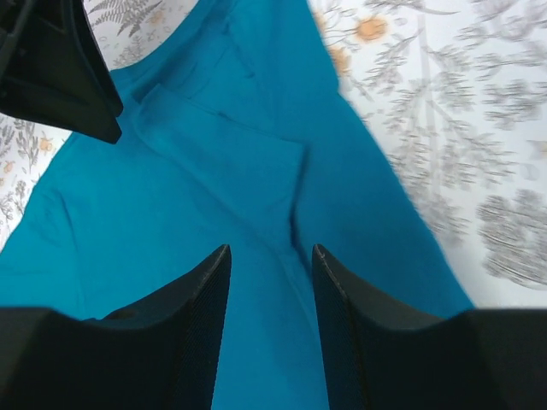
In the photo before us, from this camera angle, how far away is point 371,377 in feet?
0.200

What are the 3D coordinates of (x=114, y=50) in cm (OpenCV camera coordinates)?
(-16.9, -16.7, 35.2)

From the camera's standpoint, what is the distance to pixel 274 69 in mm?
264

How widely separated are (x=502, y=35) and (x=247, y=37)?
0.182 meters

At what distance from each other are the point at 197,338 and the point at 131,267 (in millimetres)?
227

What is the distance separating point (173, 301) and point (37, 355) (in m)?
0.052

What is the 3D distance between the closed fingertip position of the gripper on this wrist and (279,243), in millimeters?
82

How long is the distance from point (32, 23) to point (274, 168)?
0.164 m

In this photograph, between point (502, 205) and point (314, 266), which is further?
point (502, 205)

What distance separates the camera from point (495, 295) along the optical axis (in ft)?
0.606

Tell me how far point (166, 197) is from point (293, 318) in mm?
146

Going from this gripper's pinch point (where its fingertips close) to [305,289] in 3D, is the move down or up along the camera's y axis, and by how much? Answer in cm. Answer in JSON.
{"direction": "down", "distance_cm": 3.4}

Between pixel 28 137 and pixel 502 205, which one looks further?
pixel 28 137

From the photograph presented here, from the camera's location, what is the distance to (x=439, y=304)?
0.192m

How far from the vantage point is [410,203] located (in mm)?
208

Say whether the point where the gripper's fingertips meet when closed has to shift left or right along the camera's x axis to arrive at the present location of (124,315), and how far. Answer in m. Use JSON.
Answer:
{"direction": "left", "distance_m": 0.031}

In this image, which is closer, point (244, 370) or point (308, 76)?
point (244, 370)

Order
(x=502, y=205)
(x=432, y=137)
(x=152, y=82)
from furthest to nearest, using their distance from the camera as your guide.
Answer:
(x=152, y=82)
(x=432, y=137)
(x=502, y=205)

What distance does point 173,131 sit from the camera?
0.289 meters

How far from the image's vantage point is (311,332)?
21.8 centimetres

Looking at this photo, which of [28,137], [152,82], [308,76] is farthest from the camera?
[28,137]

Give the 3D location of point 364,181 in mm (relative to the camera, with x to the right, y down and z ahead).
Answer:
(60, -18, 220)

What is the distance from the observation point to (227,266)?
0.133m

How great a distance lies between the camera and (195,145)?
276 mm

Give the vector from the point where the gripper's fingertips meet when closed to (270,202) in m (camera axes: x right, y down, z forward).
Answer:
(-0.001, -0.023, 0.092)

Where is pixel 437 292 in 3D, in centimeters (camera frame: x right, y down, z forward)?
(9.5, 4.9, 19.3)

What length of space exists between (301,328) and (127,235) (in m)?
0.173
